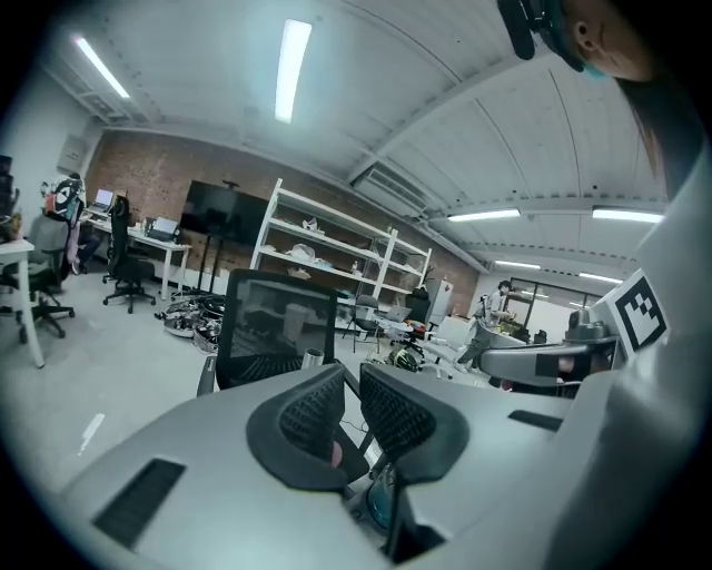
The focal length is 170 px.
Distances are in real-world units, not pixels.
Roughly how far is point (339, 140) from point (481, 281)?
6820 millimetres

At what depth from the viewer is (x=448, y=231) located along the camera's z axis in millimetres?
4462

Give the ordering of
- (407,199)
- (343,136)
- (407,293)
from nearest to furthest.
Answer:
(343,136), (407,199), (407,293)

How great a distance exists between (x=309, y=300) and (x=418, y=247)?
4125mm

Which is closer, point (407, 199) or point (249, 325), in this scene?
point (249, 325)

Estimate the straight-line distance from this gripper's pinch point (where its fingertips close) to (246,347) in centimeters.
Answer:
65.9

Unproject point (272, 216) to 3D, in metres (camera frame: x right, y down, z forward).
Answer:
(-1.384, -1.115, 2.560)

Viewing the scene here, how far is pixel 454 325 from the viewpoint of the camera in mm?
2551

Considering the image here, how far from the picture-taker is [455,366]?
9.125ft

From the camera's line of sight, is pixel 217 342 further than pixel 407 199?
No

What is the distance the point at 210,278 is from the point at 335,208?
2.61 m

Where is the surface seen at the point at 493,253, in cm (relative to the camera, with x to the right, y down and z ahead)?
(423.8, -91.4, 429.4)

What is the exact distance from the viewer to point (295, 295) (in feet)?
2.42

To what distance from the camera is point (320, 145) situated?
2412 millimetres

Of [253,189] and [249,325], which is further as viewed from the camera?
[253,189]

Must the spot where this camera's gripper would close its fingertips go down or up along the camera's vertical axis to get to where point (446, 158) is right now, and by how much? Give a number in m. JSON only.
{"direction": "up", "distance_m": 1.861}

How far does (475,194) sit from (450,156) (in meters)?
1.02

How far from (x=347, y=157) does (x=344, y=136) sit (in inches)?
24.62

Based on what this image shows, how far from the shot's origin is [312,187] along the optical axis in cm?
294.1

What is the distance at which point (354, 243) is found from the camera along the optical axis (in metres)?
3.44

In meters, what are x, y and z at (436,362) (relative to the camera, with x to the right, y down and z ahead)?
(1.322, 1.284, 2.434)

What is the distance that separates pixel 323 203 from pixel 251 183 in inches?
53.75

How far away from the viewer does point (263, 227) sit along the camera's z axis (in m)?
2.10

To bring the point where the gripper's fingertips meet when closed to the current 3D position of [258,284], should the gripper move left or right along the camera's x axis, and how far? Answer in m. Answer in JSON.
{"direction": "left", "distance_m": 0.405}

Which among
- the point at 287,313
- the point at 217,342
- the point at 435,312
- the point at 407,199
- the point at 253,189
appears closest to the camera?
the point at 287,313

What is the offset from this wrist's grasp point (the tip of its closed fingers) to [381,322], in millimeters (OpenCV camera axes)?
(288, 391, 1762)

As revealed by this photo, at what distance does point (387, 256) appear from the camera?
9.909ft
